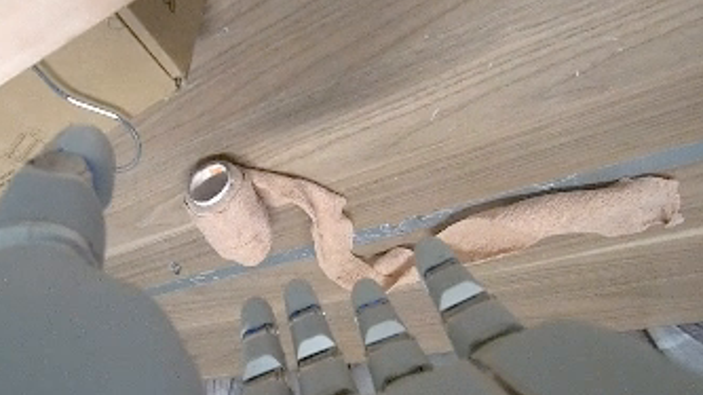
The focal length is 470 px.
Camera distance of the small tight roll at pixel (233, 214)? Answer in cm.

34 centimeters.

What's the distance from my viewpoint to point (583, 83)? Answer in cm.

33 centimeters.

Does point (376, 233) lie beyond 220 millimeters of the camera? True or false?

True.

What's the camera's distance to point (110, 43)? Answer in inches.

9 inches.

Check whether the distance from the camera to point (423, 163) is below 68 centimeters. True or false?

True.

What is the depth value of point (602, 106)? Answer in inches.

14 inches.

